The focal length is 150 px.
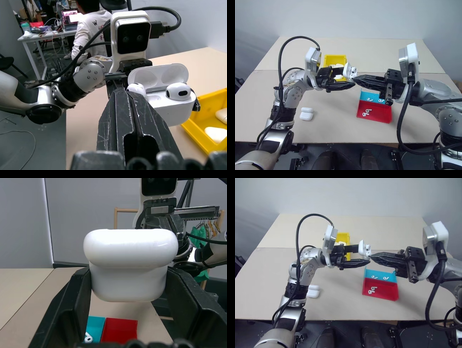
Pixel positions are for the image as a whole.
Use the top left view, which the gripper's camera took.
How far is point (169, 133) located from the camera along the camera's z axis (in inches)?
2.47

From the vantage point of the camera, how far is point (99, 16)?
3.284 feet

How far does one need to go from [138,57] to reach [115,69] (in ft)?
0.111

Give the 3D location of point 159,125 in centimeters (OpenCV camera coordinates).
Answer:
(1.9, 1.7, 6.4)

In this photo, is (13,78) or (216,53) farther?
(216,53)

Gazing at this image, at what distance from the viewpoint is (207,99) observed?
33.0cm

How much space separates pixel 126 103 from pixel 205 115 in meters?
0.353

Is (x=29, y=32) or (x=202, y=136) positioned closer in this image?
(x=202, y=136)

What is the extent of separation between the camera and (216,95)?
337mm

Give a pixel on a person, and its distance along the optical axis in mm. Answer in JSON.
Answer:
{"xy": [90, 27], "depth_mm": 975}

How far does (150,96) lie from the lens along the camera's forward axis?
0.120 meters

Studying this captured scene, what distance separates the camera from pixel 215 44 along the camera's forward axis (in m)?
0.756

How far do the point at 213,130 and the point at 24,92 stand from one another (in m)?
0.388

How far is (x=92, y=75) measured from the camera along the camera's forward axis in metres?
0.262

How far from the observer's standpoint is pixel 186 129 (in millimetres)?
325

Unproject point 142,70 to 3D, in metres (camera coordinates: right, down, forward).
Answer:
(0.023, -0.012, 0.120)

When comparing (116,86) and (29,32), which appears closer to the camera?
(116,86)
